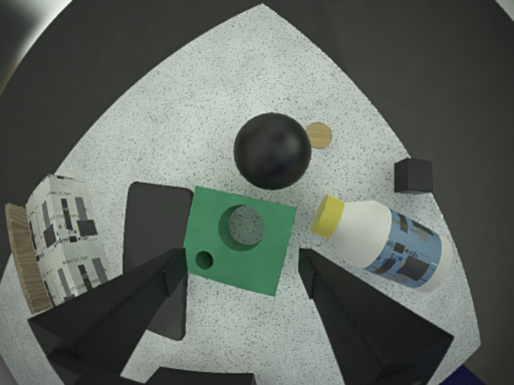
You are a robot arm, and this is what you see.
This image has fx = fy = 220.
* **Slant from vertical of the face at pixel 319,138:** 90 deg
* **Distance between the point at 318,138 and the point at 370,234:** 93 millimetres
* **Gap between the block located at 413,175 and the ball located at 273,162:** 82 millimetres
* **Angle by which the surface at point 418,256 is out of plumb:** 90 deg
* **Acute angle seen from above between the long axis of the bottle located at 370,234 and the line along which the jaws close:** 25 deg
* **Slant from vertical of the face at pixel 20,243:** 25 deg
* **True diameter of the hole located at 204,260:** 15 millimetres
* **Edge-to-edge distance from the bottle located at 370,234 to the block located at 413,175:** 20 millimetres
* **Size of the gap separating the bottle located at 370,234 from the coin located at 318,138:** 45 millimetres
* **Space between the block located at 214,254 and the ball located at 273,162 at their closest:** 8 millimetres
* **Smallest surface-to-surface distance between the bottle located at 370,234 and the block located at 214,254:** 14 millimetres
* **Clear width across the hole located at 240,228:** 34 millimetres
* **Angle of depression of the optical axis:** 82 deg
